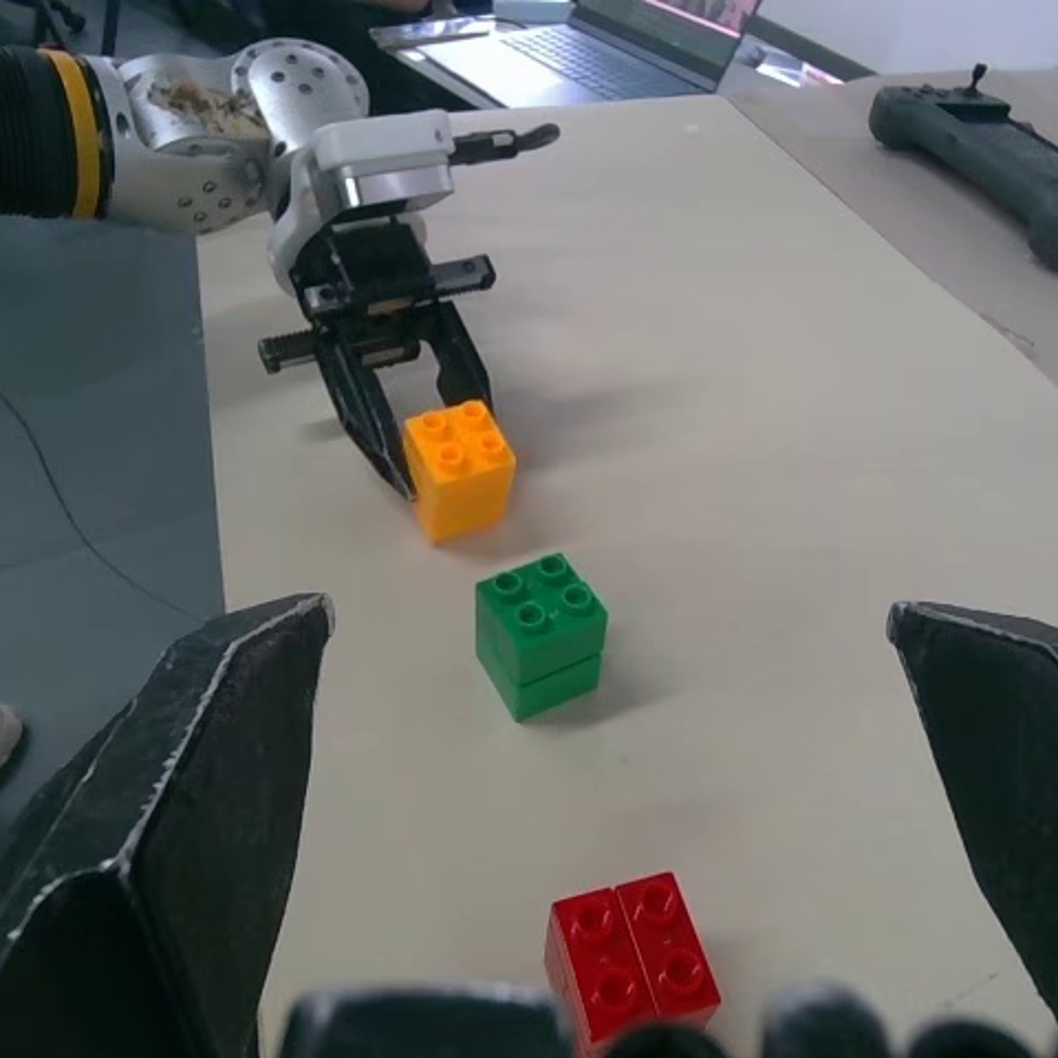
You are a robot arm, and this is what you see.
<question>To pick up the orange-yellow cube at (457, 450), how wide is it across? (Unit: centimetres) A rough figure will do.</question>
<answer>4 cm.</answer>
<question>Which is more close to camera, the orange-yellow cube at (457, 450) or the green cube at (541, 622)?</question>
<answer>The green cube.</answer>
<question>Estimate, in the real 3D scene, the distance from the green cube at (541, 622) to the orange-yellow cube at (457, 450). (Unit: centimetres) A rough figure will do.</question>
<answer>8 cm.</answer>
